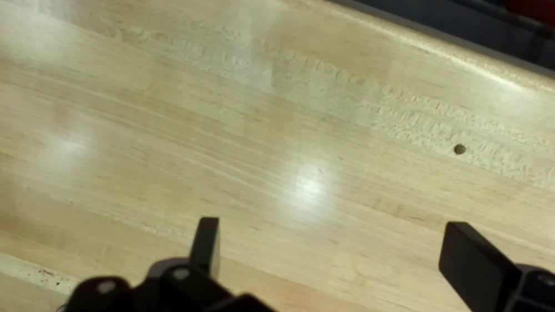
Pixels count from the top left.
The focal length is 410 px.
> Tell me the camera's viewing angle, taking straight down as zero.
around 29°
